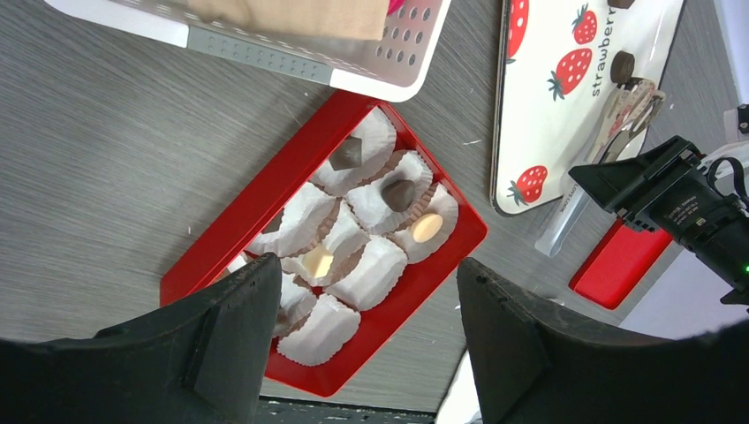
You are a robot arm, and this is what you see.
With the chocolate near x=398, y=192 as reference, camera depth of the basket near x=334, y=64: closer.
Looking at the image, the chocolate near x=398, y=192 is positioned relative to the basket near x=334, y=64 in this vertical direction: down.
